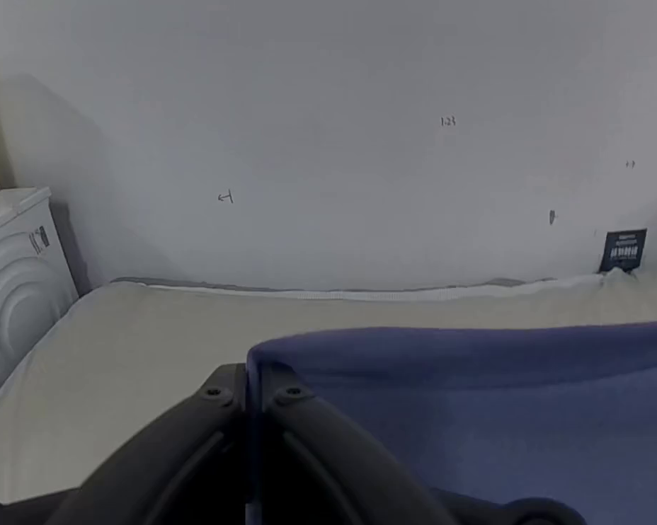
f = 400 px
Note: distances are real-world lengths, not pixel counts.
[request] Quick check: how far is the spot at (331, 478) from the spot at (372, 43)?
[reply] 102.3 centimeters
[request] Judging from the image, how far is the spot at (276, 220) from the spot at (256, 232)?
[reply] 7.6 centimeters
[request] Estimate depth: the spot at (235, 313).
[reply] 105.2 centimeters
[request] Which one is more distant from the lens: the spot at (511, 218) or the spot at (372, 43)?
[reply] the spot at (511, 218)
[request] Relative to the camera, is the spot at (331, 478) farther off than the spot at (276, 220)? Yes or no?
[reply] no
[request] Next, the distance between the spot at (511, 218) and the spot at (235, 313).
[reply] 82.5 centimeters
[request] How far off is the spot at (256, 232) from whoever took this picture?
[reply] 119.6 centimeters
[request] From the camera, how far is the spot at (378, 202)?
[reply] 112.0 centimeters
